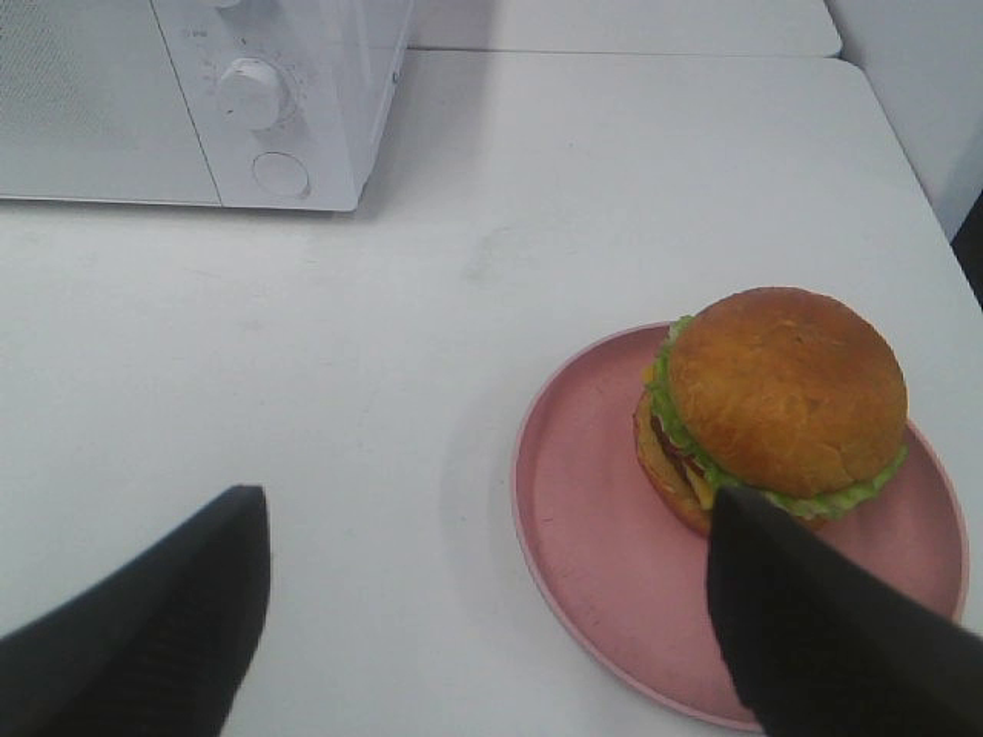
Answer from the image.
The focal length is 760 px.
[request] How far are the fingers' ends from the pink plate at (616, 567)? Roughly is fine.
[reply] ~0.26 m
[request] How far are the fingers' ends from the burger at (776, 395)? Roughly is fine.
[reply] ~0.22 m
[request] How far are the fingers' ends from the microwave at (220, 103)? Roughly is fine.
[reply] ~0.40 m
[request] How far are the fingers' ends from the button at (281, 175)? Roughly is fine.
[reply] ~0.43 m
